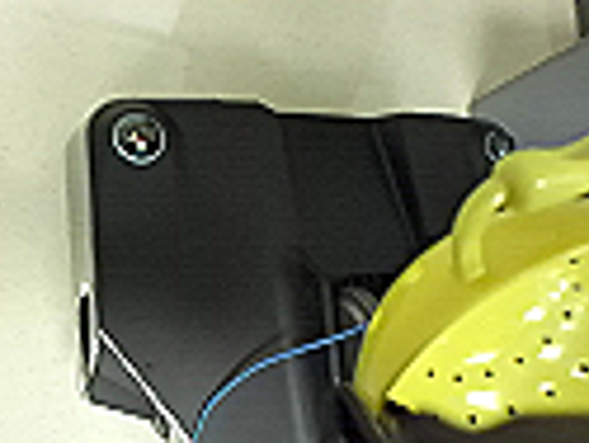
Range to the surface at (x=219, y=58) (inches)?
approx. 32.2 in
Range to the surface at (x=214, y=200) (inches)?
approx. 18.8 in
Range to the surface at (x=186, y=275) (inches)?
approx. 17.6 in
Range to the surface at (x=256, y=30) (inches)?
approx. 34.0 in
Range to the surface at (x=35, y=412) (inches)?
approx. 24.8 in
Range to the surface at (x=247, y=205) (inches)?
approx. 19.2 in
